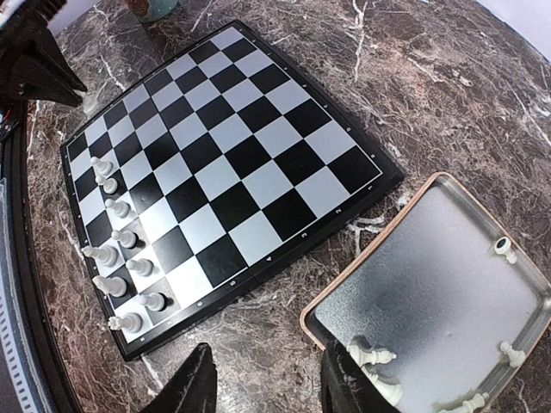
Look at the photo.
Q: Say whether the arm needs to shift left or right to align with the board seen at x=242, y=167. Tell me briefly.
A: Left, that's it.
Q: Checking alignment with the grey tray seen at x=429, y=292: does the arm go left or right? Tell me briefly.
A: My answer: right.
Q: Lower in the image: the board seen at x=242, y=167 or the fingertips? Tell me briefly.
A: The fingertips are lower in the image.
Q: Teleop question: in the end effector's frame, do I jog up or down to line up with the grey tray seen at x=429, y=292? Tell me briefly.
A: Shift down.
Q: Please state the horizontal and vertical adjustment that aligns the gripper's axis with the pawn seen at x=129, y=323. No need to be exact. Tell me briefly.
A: It's 11 cm left and 9 cm down.
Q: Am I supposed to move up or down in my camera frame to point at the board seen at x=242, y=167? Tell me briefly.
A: Head up to aim at the board seen at x=242, y=167.
